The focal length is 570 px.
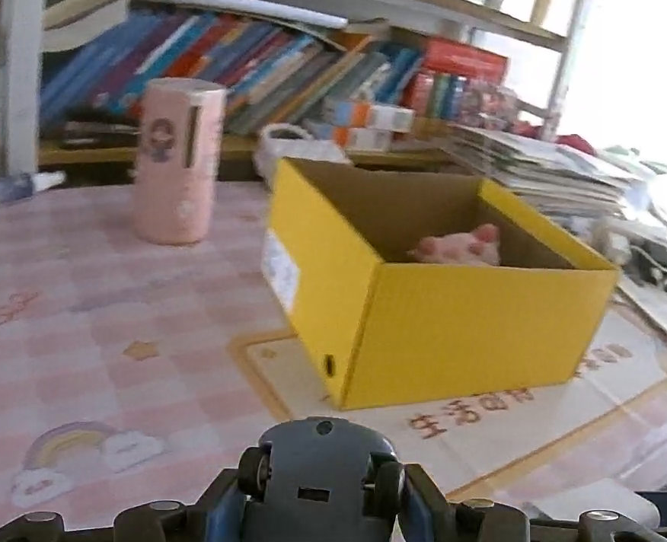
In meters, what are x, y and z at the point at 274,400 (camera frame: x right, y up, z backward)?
(-0.042, -0.092, -0.399)

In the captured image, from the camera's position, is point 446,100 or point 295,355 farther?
point 446,100

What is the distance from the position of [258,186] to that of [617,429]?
1.856 feet

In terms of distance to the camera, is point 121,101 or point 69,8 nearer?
point 69,8

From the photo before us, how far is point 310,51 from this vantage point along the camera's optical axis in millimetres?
869

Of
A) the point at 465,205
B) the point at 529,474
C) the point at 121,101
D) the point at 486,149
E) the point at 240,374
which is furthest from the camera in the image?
the point at 486,149

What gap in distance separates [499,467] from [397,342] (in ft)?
0.39

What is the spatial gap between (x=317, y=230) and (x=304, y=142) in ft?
1.35

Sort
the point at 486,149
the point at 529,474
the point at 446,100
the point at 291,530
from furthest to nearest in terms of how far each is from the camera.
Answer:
the point at 446,100
the point at 486,149
the point at 529,474
the point at 291,530

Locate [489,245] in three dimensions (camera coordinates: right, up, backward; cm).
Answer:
(15.4, 2.7, -55.1)

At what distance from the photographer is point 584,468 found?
39.5 centimetres

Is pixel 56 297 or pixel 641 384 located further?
pixel 641 384

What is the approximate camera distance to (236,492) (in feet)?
0.38

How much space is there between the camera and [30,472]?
288 mm

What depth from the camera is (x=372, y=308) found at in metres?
0.36

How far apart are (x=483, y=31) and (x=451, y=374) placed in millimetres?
1072

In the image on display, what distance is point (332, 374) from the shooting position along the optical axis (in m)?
0.41

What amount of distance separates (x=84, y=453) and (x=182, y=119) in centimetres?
33.6

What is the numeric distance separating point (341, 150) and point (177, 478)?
621 mm

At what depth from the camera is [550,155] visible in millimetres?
878

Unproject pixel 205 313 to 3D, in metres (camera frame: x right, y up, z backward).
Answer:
(-0.111, -0.035, -0.483)

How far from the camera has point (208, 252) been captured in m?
0.59

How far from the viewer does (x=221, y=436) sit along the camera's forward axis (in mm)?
354
